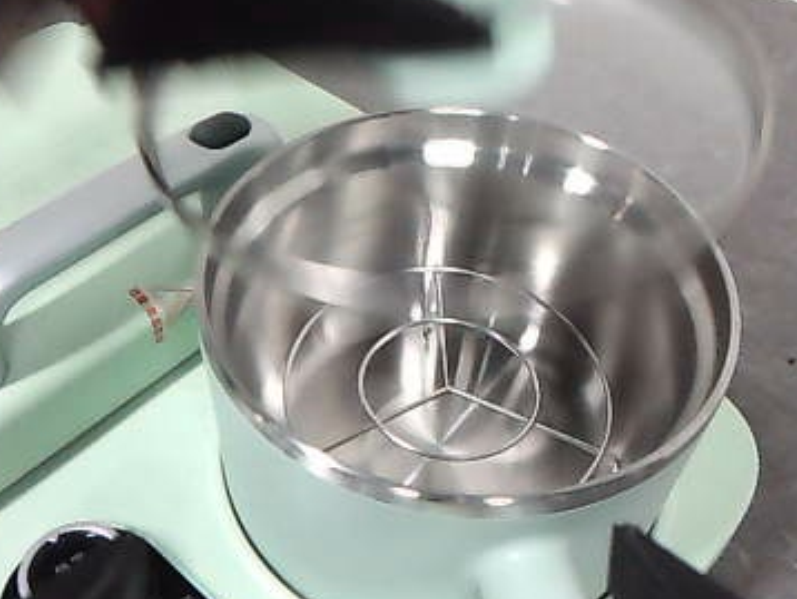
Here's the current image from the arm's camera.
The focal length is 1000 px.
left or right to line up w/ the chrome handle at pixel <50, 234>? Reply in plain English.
The lateral correction needed for the chrome handle at pixel <50, 234> is to the left.
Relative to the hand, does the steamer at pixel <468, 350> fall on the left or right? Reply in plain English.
Aligning the TCP with the steamer at pixel <468, 350> requires a shift to the right.
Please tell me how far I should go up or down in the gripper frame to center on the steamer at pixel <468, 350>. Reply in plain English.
The up/down move of the end effector in its own frame that lines it up with the steamer at pixel <468, 350> is 2.4 in down.
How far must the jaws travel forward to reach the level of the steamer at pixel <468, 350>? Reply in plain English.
The fingertips would draw level with the steamer at pixel <468, 350> after a forward move of 8.3 in.
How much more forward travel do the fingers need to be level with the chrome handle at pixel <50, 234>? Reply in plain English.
Along the gripper's pointing direction, the chrome handle at pixel <50, 234> lies ahead of the fingertips by 7.8 in.
